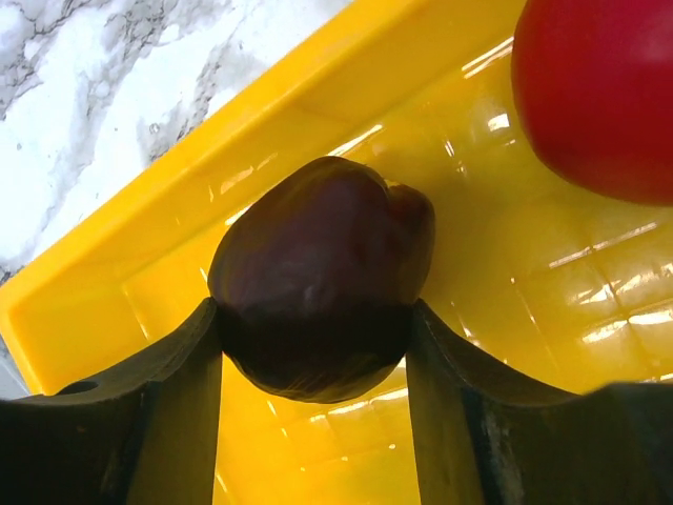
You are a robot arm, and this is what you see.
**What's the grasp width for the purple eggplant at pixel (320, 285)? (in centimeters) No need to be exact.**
6

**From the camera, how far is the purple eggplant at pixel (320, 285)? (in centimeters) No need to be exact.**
11

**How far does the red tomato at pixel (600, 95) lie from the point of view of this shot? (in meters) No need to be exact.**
0.08

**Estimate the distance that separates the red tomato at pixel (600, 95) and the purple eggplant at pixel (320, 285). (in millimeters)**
76

